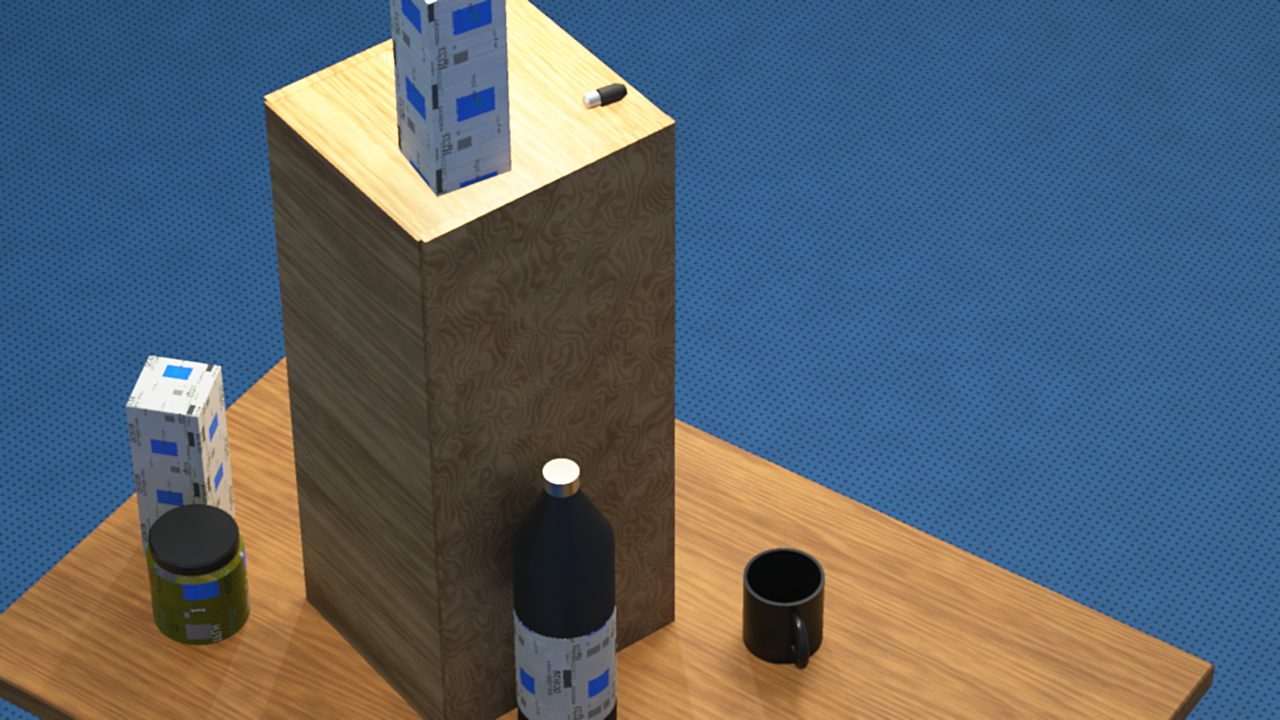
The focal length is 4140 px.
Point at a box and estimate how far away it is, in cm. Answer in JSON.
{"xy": [178, 439], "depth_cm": 371.4}
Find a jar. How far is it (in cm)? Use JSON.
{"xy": [197, 575], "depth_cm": 367.9}
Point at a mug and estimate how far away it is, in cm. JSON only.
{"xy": [783, 606], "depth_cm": 367.0}
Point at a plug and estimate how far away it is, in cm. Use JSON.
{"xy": [605, 96], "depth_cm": 337.6}
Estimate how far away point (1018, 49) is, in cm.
539.6
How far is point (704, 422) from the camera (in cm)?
487.3
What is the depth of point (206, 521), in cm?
371.2
